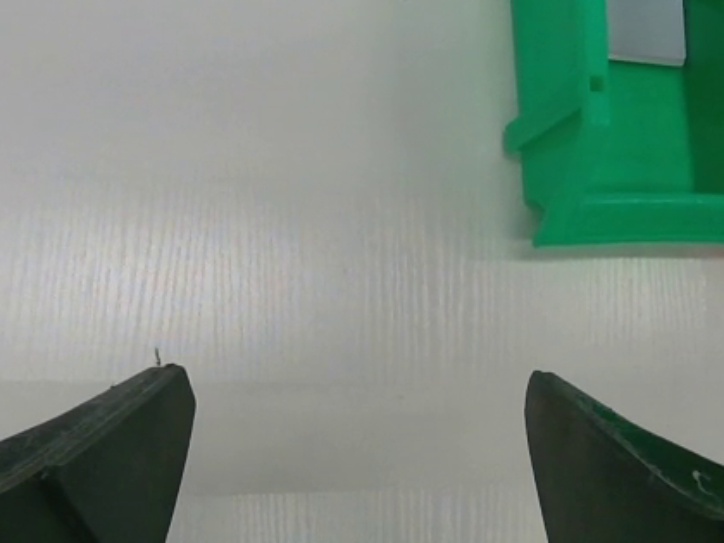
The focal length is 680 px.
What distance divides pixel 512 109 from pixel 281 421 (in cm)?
19.2

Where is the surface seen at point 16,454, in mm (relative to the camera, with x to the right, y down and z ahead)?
(-48, 25, 92)

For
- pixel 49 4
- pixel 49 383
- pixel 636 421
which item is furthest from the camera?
pixel 636 421

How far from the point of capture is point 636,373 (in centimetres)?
34.3

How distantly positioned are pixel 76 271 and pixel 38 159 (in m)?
0.050

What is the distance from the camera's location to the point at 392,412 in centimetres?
31.0

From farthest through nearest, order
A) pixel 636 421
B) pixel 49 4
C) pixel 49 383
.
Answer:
pixel 636 421
pixel 49 4
pixel 49 383

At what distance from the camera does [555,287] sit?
0.338 m

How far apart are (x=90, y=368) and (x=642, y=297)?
0.270m

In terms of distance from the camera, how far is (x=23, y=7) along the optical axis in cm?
29.7

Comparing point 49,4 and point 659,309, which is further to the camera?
point 659,309

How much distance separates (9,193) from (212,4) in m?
0.124

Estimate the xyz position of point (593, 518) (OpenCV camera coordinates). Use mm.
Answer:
(34, 37, 97)

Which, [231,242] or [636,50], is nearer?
[231,242]

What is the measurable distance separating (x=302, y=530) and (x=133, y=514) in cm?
19.4

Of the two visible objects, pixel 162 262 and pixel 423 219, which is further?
pixel 423 219

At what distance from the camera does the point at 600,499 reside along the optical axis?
95 mm

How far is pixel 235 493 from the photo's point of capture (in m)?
0.289

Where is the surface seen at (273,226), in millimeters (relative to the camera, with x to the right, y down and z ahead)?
(-40, -20, 308)

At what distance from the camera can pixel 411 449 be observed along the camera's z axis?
310 millimetres

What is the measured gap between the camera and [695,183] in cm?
36.2

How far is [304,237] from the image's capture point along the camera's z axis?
1.020ft
